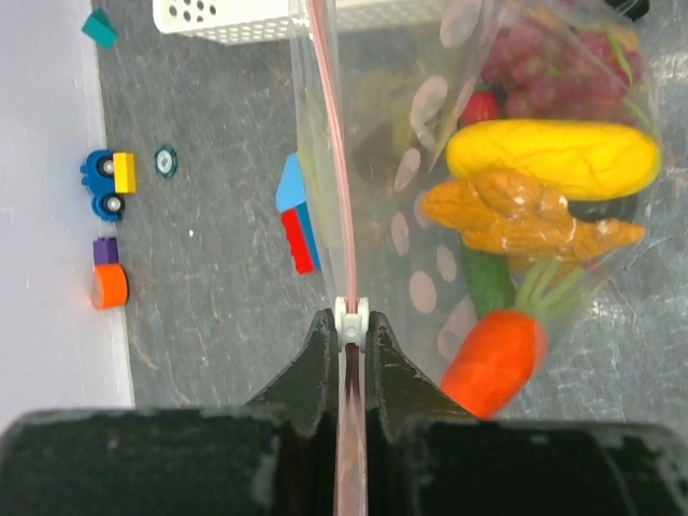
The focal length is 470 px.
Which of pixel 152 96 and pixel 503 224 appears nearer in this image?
pixel 503 224

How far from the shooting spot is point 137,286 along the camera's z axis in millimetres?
636

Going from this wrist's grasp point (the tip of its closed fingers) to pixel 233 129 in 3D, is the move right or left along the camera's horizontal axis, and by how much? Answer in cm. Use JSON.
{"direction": "left", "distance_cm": 12.4}

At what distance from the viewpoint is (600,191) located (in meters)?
0.254

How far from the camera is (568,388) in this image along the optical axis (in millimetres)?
367

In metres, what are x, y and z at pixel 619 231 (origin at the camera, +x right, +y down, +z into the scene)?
(0.167, -0.016, 0.274)

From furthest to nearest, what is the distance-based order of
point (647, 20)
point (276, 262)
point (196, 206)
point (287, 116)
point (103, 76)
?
point (103, 76)
point (196, 206)
point (276, 262)
point (287, 116)
point (647, 20)

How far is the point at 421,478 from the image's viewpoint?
0.031 meters

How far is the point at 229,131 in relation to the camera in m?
0.517

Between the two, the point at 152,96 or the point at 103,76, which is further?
the point at 103,76

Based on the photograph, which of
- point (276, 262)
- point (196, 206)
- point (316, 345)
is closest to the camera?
point (316, 345)

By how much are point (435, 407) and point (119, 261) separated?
2.158 feet

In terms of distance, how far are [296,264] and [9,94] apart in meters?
0.422

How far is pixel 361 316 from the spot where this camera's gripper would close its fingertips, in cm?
2.4

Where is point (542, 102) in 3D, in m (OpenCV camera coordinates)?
(0.121, -0.095, 0.279)

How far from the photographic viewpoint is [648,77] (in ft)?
1.029

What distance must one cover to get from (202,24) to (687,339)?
0.468 metres

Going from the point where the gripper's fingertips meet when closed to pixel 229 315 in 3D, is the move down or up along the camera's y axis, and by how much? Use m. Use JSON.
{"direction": "down", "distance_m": 0.049}

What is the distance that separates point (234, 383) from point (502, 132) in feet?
1.426

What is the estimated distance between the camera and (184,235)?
57.6 cm

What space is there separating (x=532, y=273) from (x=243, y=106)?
1.165ft

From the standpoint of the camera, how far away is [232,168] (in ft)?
1.709

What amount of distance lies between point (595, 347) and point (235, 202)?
1.256 ft

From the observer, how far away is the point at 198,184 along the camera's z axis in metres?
0.552

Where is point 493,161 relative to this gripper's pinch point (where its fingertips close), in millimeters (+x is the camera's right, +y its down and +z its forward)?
(83, -75, 116)

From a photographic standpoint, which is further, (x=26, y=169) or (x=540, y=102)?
(x=26, y=169)

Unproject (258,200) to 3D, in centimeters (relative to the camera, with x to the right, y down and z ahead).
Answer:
(-9.2, -6.2, 50.8)
